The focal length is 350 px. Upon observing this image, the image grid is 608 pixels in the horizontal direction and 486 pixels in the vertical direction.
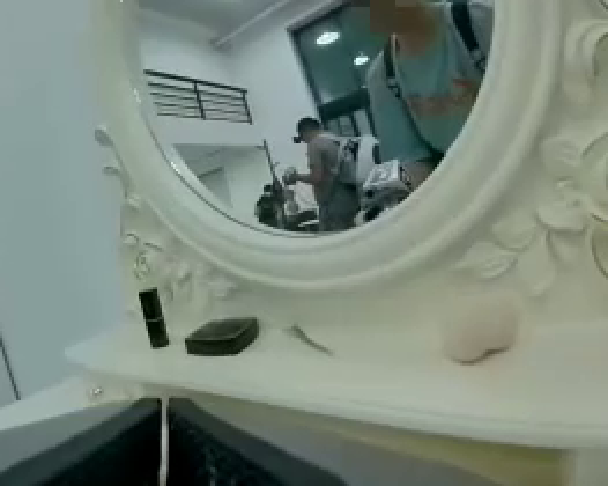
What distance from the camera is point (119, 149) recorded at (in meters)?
0.433

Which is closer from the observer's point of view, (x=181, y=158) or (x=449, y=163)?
(x=449, y=163)

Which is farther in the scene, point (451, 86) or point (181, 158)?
point (181, 158)

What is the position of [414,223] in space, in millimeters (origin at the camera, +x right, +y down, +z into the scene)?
(89, -15, 297)

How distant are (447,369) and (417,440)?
0.190 feet

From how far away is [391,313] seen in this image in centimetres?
32.0

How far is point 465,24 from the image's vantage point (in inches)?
10.98

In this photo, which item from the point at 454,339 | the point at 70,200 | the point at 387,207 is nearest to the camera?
the point at 454,339

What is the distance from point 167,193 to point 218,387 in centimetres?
24.7

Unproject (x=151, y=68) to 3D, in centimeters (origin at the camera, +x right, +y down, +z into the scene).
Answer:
(-19.8, -24.9, 42.4)

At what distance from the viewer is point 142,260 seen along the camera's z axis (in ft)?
1.459

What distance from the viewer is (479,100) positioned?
28.0 cm

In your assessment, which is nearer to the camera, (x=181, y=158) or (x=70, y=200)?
(x=181, y=158)

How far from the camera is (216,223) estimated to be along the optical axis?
15.50 inches

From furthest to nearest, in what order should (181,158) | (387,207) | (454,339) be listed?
(181,158) → (387,207) → (454,339)

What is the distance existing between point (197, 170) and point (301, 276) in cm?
19.5

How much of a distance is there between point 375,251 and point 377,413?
133 millimetres

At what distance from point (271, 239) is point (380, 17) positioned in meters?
0.239

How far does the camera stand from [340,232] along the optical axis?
1.101ft

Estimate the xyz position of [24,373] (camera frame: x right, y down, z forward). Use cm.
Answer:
(-102.3, 54.3, 101.5)

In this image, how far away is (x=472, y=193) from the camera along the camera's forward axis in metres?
0.275

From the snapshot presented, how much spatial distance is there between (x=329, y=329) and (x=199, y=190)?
0.226 meters

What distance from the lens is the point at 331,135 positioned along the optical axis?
1.157 feet
